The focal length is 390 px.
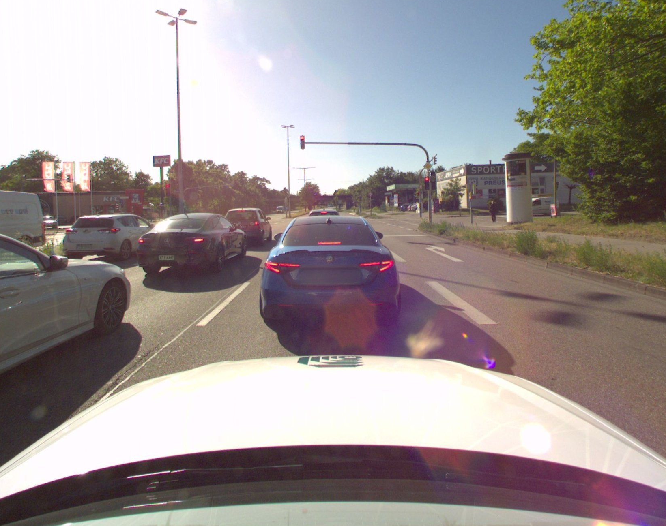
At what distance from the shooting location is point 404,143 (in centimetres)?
2404

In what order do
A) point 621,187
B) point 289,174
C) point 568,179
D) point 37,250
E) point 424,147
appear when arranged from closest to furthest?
point 37,250, point 621,187, point 568,179, point 424,147, point 289,174

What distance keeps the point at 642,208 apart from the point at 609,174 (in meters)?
1.58

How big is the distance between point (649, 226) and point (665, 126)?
3700mm

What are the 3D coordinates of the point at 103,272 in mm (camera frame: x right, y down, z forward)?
(-2818, 105, 4830)

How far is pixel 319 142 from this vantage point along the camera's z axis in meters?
24.0

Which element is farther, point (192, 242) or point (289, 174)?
point (289, 174)

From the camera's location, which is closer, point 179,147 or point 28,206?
point 28,206

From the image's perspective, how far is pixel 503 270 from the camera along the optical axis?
9504mm

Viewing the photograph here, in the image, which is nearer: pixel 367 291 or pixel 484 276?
pixel 367 291

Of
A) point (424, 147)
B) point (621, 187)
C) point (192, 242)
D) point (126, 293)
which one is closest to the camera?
point (126, 293)

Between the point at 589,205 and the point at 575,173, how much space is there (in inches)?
57.6

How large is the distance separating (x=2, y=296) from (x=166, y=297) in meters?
3.68

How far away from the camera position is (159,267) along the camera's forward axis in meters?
9.56

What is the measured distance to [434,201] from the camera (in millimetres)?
55014

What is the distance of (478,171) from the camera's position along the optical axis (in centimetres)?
5384

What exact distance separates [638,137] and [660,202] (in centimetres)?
234

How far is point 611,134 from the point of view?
13.4 m

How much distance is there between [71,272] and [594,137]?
19.5 metres

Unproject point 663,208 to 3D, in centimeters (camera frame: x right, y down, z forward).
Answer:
(1153, -191, 1386)

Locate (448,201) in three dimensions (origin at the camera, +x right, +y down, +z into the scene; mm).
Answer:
(15906, -8618, 54140)

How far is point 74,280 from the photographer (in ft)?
14.0

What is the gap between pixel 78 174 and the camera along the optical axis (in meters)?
51.5
